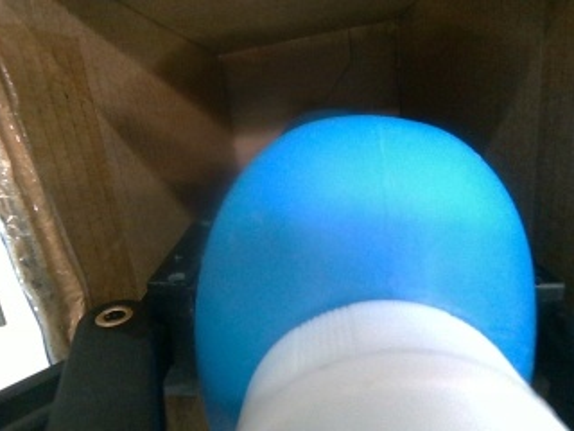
pixel (x=250, y=27) observed depth:
15.1 centimeters
3D distance between pixel (x=103, y=232) and pixel (x=124, y=70):
4.3 centimeters
pixel (x=124, y=70) camera range:
9.6 centimeters
depth at pixel (x=69, y=343):
6.4 centimeters
